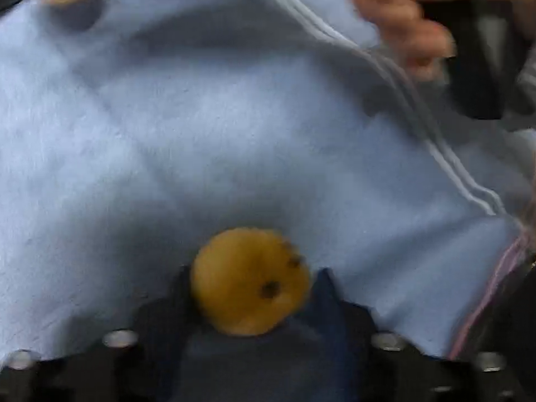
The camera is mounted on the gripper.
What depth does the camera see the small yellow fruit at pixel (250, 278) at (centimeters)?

10.3 cm.

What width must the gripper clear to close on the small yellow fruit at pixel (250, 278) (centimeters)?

3.7 cm.

